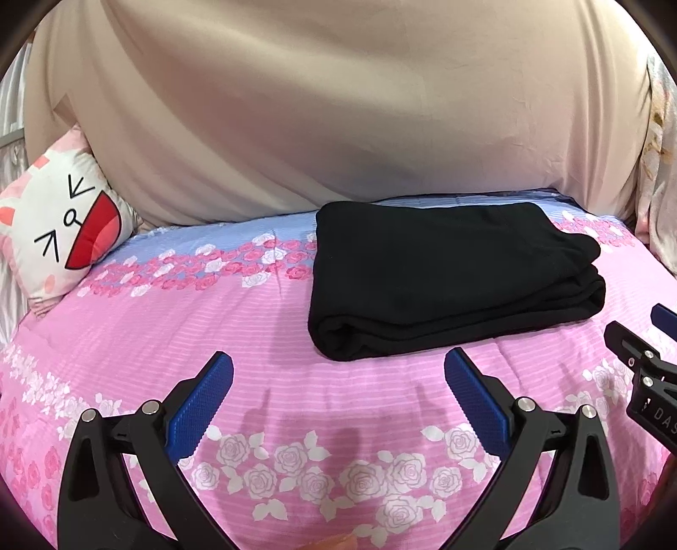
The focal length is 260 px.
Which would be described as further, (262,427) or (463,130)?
(463,130)

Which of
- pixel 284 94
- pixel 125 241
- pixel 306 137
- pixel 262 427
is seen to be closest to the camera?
pixel 262 427

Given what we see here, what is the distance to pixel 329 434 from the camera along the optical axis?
141 mm

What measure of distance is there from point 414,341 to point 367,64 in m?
0.320

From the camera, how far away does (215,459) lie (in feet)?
0.405

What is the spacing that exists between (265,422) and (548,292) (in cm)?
24.9

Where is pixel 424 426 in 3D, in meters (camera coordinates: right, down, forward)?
(0.055, 0.095, 0.138)

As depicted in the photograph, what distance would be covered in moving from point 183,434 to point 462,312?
190mm

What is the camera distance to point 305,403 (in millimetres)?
162

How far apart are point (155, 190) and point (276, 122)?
0.303m

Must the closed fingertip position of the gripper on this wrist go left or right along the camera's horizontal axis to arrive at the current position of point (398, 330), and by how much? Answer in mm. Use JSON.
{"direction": "right", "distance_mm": 45}

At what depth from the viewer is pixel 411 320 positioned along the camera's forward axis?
18.1 centimetres

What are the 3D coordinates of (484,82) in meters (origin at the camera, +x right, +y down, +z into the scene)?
(0.204, -0.268, 0.243)

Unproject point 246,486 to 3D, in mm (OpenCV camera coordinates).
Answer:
(-54, 124, 109)

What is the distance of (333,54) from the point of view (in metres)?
0.238

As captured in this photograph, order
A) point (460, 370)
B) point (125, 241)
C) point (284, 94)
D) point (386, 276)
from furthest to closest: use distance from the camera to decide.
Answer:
point (125, 241)
point (284, 94)
point (386, 276)
point (460, 370)

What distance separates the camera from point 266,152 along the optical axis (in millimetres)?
356

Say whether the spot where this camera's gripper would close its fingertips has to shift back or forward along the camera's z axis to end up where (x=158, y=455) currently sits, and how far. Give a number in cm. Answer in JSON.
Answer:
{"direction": "back", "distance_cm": 8.8}

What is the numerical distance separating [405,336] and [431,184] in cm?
30.3

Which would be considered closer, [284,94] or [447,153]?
[284,94]

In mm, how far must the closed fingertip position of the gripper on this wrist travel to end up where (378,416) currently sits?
64

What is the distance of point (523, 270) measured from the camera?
0.188m

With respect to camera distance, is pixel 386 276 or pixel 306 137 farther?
pixel 306 137

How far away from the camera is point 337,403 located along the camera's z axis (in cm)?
16.1

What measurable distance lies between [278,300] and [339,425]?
150 mm

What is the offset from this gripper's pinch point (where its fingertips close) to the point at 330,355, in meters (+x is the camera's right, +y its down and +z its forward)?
(-0.005, 0.024, 0.058)

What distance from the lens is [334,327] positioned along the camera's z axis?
0.176 metres
